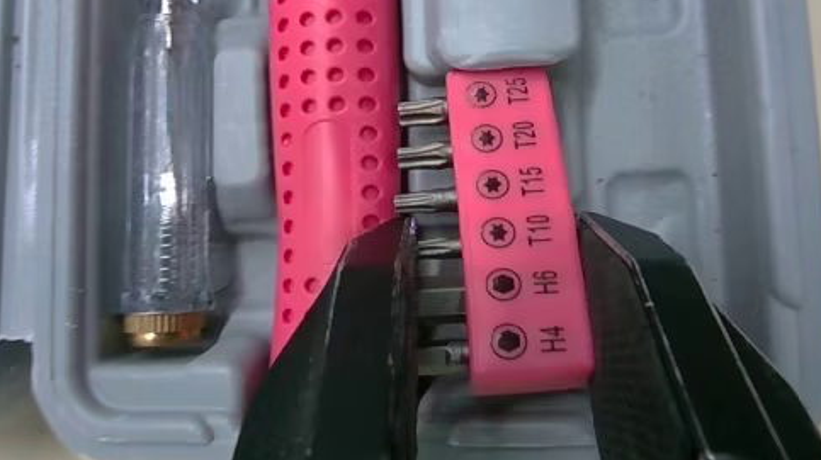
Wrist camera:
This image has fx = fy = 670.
From this photo, how wide is the pink bit holder at pixel (520,224)?
1.6 centimeters
Determine the length of the pink bit holder at pixel (520,224).
A) 4.8 centimeters
B) 7.9 centimeters
C) 2.9 centimeters
D) 13.0 centimeters
A
Need depth of the pink bit holder at pixel (520,224) from the camera.
A) 9.6 centimeters
B) 20.6 centimeters
C) 4.4 centimeters
A
